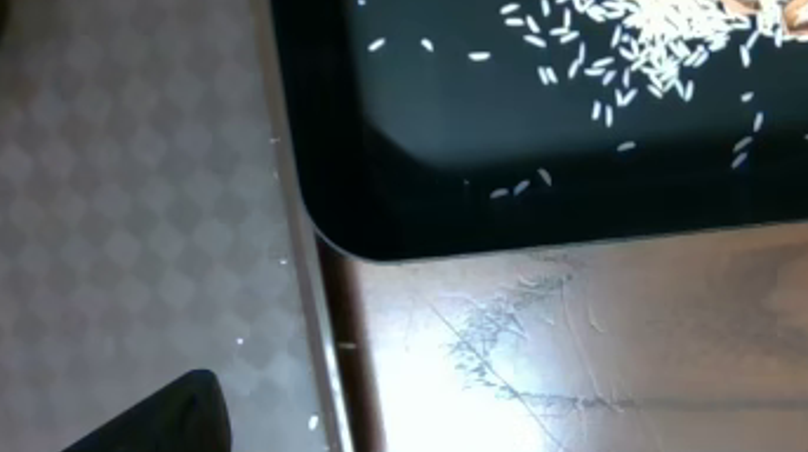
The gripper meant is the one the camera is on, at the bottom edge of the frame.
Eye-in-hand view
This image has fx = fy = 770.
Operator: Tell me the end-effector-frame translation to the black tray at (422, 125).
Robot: 0.029 m left, 0.027 m down and 0.166 m forward
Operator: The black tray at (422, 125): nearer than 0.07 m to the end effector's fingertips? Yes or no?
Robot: no
